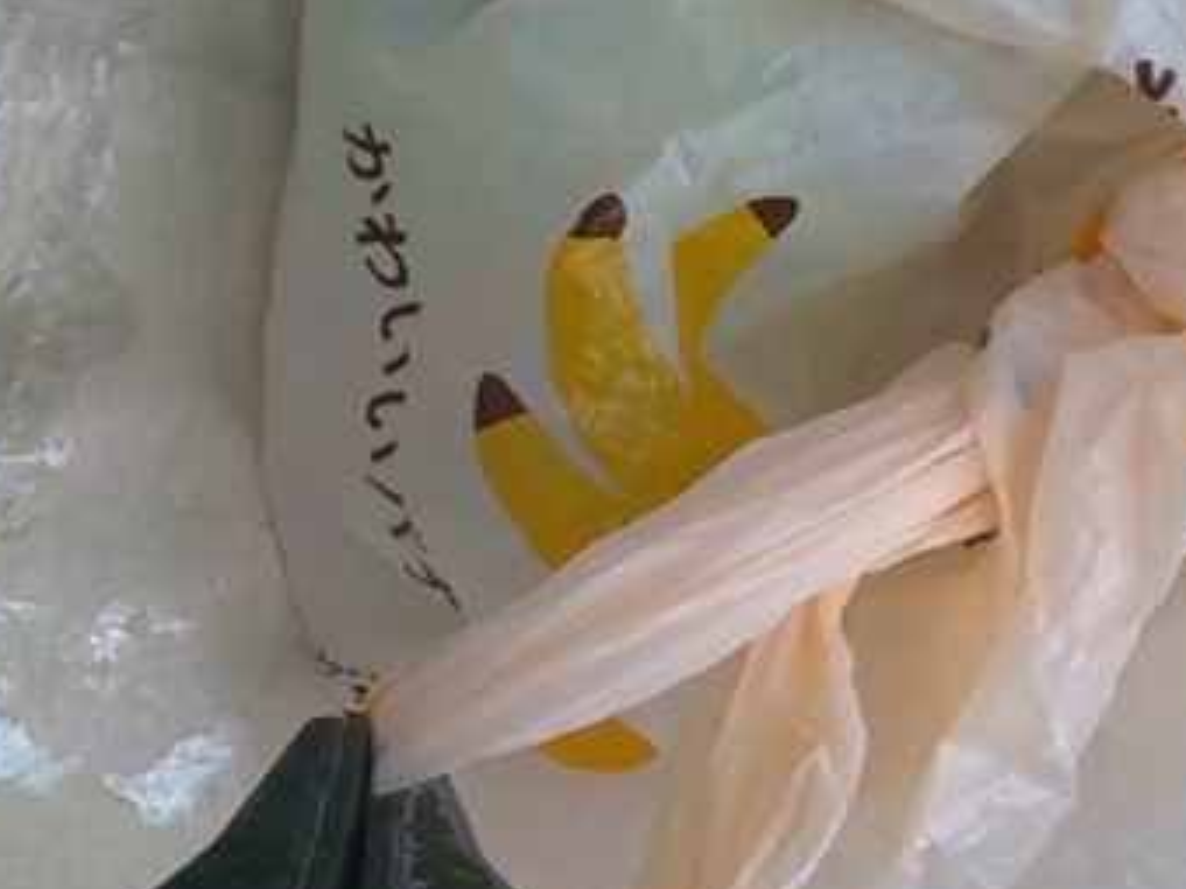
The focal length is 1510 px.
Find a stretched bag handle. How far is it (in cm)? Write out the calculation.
Pixel: (694, 565)
Endpoints: (379, 736), (971, 433)
Apparent span = sqrt((971 - 379)^2 + (736 - 433)^2) = 665 px
True span: about 6.5 cm
Distance from the camera = focal length * true span / apparent span = 1510 * 6.5 / 665 = 14.8 cm
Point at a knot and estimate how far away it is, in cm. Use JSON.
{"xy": [1184, 320], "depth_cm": 15.4}
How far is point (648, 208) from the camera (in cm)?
17.6
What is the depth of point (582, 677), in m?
0.138
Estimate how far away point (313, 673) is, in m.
0.271
